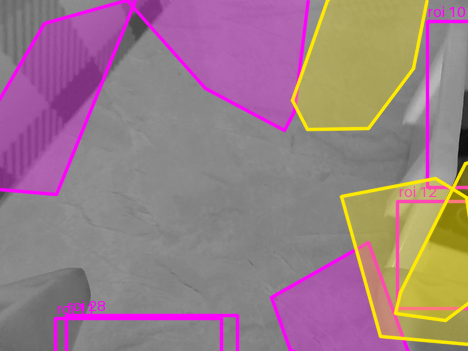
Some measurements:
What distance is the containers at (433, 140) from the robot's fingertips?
123 millimetres.
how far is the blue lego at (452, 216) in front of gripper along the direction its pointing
62 millimetres.
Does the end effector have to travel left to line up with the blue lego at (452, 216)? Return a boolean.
False
